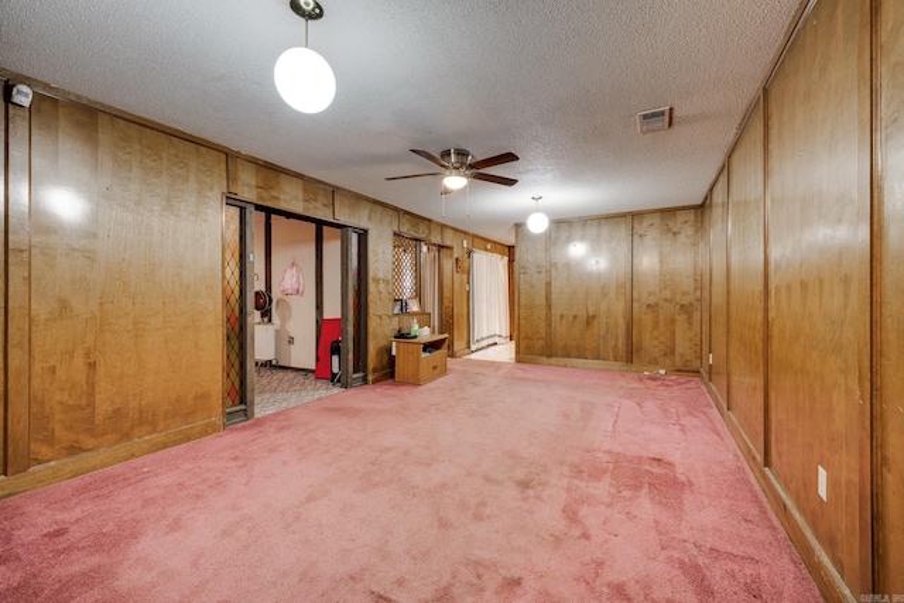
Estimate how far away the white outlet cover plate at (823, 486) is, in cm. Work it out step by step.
Edges: (822, 466), (822, 501)
Physical size: about 14.0 cm
Size in pixels = 501 - 466 = 35 px
Focal length: about 370 px
Depth = focal length * physical size / size in pixels = 370 * 14.0 / 35 = 148.0 cm
